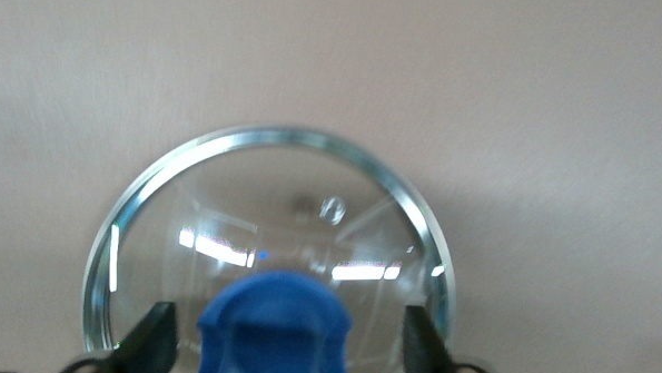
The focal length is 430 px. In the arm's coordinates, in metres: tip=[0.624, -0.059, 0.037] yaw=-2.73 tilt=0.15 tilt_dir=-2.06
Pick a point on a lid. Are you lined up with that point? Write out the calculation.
Lid: at (289, 249)
Going straight down, the gripper lands at: (290, 334)
Error right in the image ≈ 0.002 m
Error up in the image ≈ 0.024 m
Image right, in the arm's axes = (cos(yaw), sin(yaw)) = (cos(-2.73), sin(-2.73)) = (-0.916, -0.400)
Image up, in the arm's axes = (-sin(yaw), cos(yaw)) = (0.400, -0.916)
Move = error right · image right + error up · image up = 0.002 · (-0.916, -0.400) + 0.024 · (0.400, -0.916) = (0.008, -0.023) m
New position = tip + move = (0.624, -0.059) + (0.008, -0.023) = (0.632, -0.082) m
Distance to move = √(0.008² + (-0.023)²) = 0.024 m
Lined up (within 0.02 m)? 0.024 ≥ 0.02, so no
